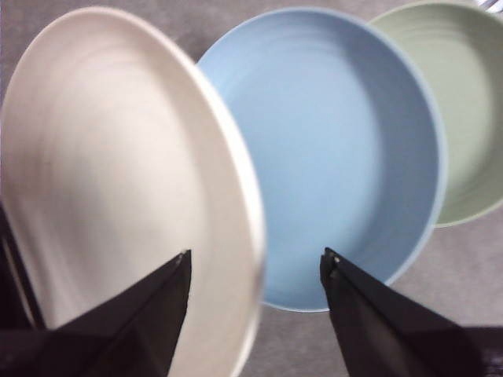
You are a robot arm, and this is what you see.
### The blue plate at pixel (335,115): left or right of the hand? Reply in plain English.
The blue plate at pixel (335,115) is positioned to the gripper's right.

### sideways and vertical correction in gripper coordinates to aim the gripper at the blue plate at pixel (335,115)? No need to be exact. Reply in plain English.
The alignment correction needed for the blue plate at pixel (335,115) in the gripper's own frame is 5 cm right and 3 cm up.

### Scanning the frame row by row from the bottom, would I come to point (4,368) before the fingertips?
Yes.

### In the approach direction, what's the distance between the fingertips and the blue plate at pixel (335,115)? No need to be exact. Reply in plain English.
The along-axis distance from the fingertips to the blue plate at pixel (335,115) works out to 14 cm.

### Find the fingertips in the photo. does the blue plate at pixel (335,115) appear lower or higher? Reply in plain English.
In the photo, the blue plate at pixel (335,115) appears higher than the fingertips.

